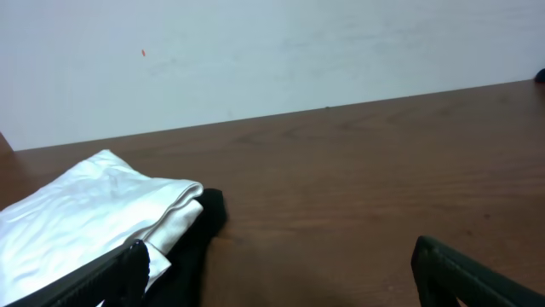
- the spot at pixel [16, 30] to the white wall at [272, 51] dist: 46.7 cm
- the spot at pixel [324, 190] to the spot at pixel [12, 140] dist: 68.2 cm
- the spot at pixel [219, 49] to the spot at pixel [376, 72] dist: 33.3 cm
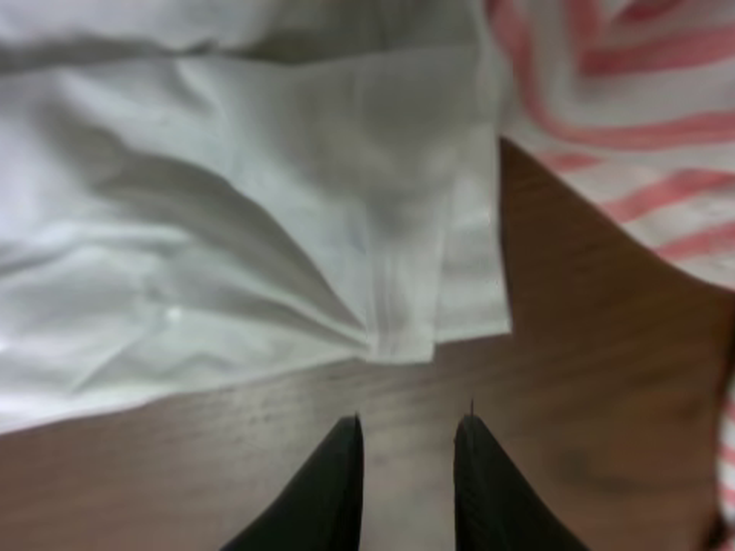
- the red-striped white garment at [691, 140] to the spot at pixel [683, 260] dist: 5.4 cm
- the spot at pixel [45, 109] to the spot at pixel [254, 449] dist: 12.1 cm
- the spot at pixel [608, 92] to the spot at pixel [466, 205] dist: 5.4 cm
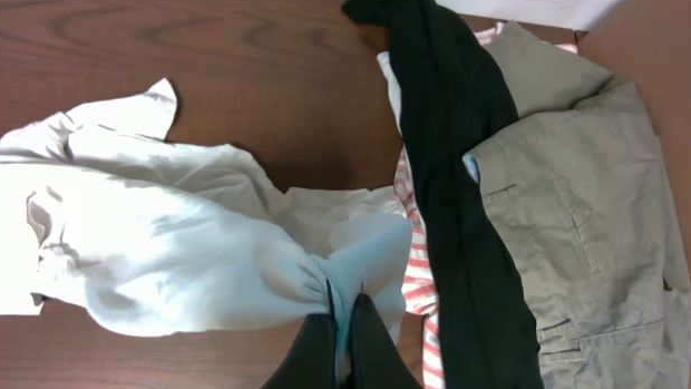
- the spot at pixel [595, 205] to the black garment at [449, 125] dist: 21.1 cm
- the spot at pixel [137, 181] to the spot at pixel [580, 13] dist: 70.9 cm
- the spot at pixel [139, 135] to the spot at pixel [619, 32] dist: 70.1 cm
